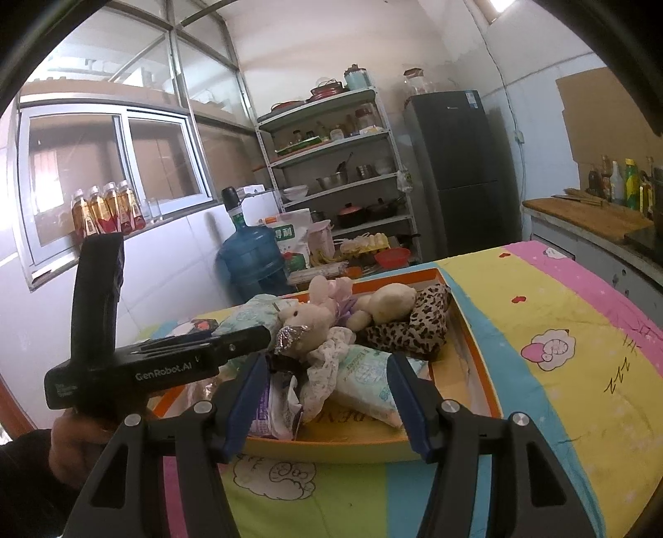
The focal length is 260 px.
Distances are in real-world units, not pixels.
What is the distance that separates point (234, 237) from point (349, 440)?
103.9 centimetres

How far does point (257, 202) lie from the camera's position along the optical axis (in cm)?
161.1

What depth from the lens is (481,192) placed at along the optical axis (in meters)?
1.538

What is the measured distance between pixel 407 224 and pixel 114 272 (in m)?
2.107

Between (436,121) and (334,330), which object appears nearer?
(334,330)

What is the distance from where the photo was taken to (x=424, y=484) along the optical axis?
0.113 m

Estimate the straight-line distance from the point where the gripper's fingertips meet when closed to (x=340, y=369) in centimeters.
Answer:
6.7

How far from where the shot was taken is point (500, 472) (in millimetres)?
49

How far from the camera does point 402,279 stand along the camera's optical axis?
1.043ft

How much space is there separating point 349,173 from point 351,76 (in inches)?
34.74

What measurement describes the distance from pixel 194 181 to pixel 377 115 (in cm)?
162.1

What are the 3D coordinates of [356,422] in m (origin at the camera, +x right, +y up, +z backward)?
(0.022, -0.103, -0.177)

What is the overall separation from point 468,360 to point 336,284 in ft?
0.440

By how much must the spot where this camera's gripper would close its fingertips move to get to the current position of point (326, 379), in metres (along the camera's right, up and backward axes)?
(-0.002, -0.026, -0.037)

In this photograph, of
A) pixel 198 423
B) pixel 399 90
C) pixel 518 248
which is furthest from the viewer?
pixel 399 90

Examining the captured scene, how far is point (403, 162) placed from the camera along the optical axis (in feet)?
6.413

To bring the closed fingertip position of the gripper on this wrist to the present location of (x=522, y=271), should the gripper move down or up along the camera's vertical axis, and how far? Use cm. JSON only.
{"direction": "up", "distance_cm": 6.1}

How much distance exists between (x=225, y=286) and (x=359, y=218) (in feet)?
4.207

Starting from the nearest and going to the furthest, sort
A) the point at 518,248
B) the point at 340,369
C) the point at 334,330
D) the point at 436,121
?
the point at 340,369
the point at 334,330
the point at 518,248
the point at 436,121

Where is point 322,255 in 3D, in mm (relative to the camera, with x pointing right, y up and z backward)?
(-37, 196, -1510)

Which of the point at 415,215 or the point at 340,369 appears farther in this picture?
the point at 415,215

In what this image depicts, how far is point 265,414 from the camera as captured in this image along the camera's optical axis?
0.165 m

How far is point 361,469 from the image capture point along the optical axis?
138 mm

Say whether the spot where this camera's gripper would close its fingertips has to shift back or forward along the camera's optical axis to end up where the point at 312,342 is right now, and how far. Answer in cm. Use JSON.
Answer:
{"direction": "forward", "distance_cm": 6.3}

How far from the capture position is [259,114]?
1927 mm

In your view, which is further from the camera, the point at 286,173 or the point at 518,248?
the point at 286,173

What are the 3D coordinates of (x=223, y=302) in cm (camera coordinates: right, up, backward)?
(-45.5, -6.1, -104.5)
